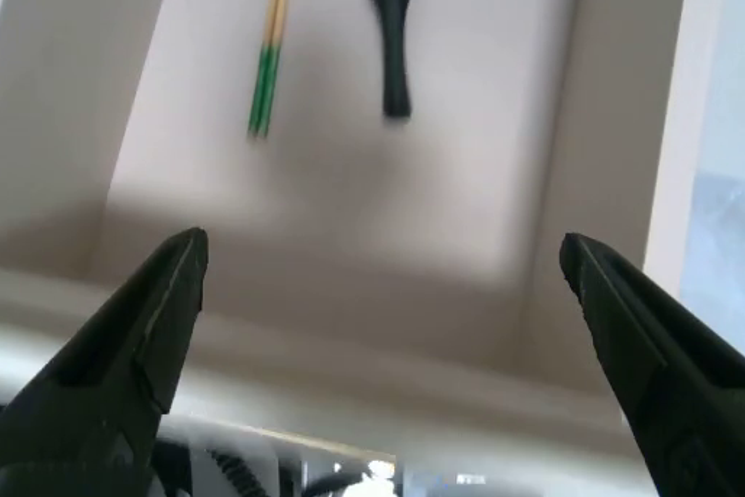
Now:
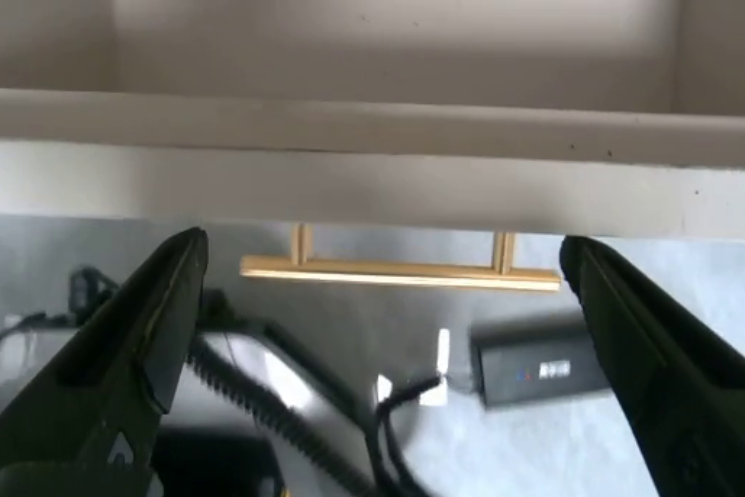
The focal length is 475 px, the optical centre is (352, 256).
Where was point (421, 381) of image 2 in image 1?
[347, 478]
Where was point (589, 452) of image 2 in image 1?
out of view
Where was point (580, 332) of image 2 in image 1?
hidden
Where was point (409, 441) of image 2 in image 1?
out of view
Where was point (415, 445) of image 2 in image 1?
out of view
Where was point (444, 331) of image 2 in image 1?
hidden
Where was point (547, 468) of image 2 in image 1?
out of view
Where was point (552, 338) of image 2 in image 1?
hidden
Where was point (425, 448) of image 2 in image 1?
out of view
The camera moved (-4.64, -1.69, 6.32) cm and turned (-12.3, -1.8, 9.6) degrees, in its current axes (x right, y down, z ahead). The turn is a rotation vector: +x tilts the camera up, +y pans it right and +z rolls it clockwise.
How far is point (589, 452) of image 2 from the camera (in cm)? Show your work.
Match in image 1: out of view, so can't triangulate
Depth: about 77.5 cm
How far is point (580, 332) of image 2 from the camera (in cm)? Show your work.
Match in image 1: hidden, so can't triangulate
Depth: about 71.6 cm
